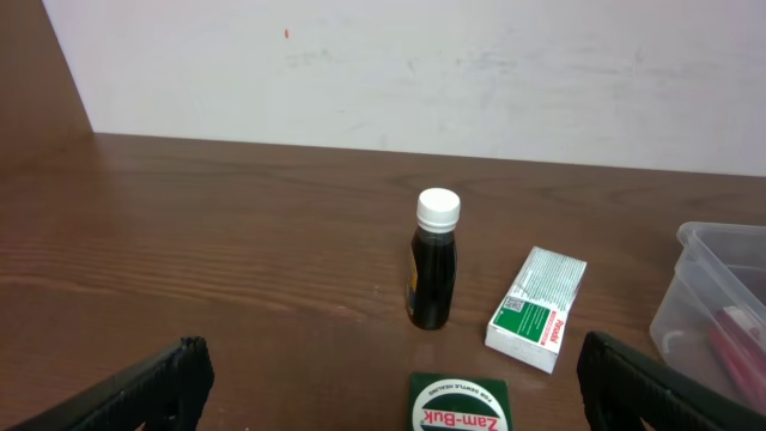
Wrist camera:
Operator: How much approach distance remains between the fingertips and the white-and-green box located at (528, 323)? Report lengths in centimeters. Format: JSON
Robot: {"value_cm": 15.2}
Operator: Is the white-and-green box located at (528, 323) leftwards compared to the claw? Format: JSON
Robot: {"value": false}
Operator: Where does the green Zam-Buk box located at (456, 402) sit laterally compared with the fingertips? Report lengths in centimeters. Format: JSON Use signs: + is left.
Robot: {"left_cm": -4.4}
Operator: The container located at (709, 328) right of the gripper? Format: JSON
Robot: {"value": true}
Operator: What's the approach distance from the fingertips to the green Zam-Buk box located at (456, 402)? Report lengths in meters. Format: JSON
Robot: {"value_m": 0.091}
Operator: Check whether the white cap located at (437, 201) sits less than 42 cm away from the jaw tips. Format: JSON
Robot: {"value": true}
